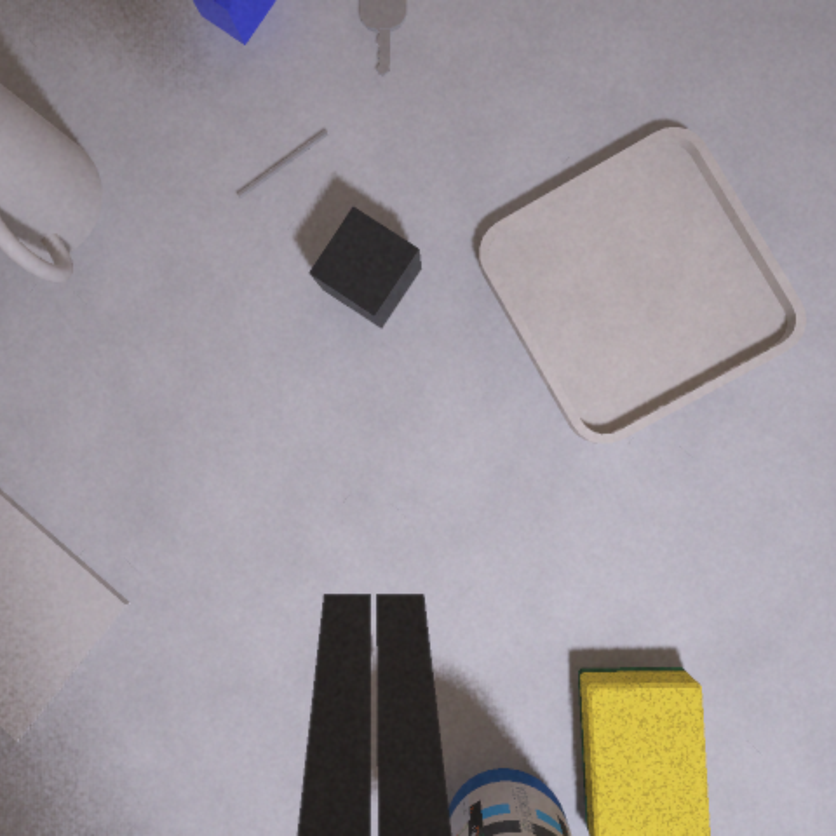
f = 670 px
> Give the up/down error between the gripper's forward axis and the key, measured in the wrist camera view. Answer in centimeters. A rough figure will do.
14 cm up
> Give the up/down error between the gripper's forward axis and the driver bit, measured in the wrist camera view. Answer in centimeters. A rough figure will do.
6 cm up
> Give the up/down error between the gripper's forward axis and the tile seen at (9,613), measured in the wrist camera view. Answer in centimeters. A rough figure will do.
20 cm down
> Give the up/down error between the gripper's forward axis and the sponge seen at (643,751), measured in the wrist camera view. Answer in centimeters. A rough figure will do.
23 cm down
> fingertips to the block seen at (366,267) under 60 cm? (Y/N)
Y
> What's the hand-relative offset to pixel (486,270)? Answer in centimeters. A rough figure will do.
7 cm to the right / 0 cm up / 30 cm forward
